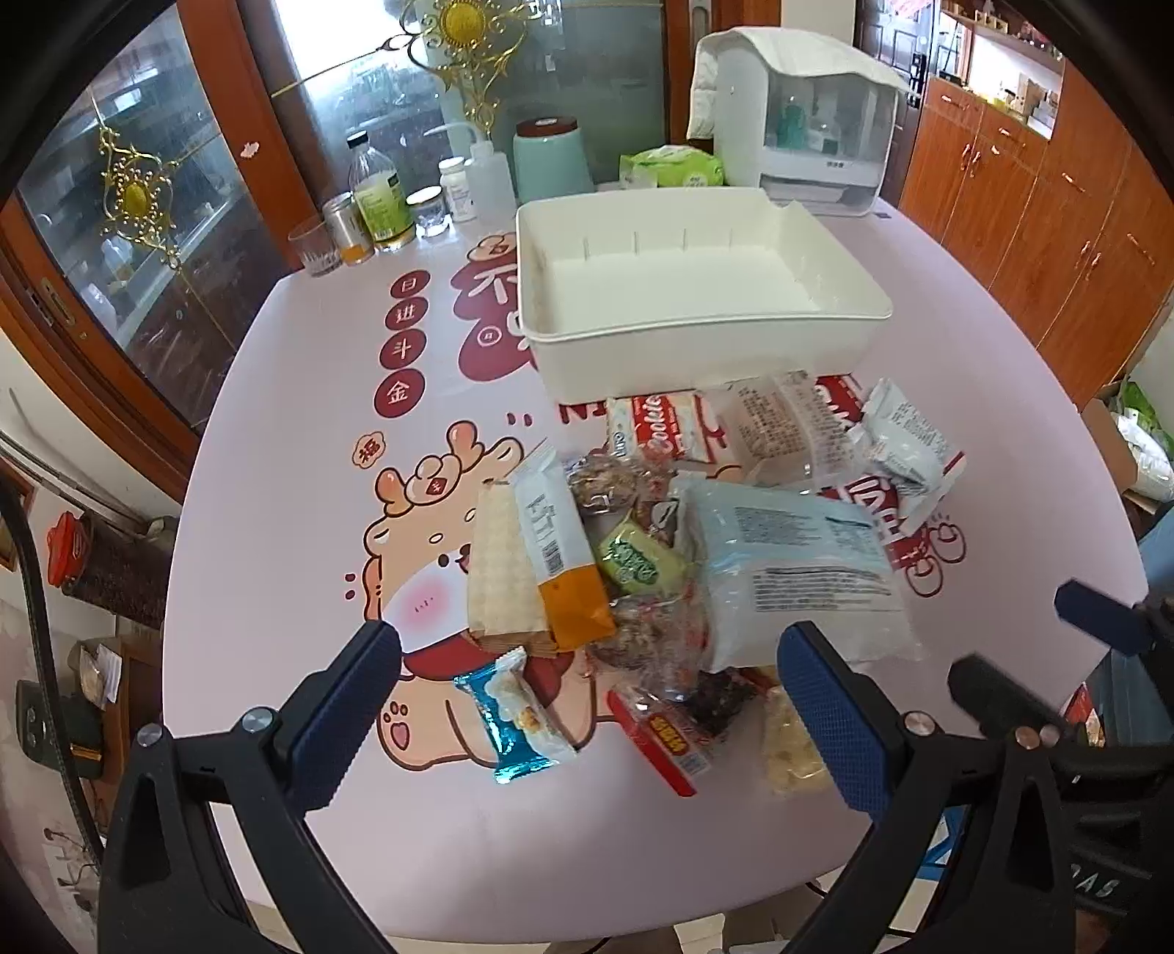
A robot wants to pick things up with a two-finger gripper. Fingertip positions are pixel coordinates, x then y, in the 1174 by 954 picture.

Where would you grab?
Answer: [[477, 735], [561, 698]]

